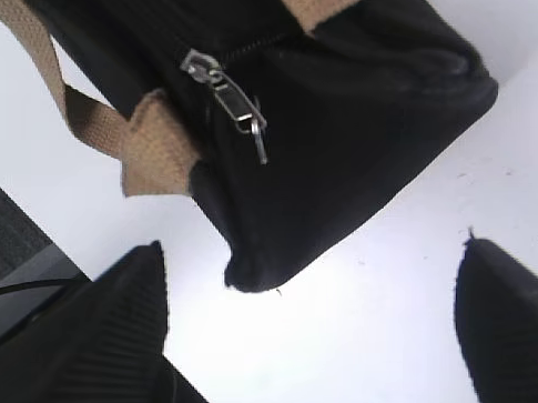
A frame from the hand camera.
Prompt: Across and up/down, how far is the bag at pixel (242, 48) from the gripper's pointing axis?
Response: 2.1 centimetres left / 3.8 centimetres up

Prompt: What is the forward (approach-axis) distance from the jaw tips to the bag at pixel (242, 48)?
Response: 7.6 centimetres

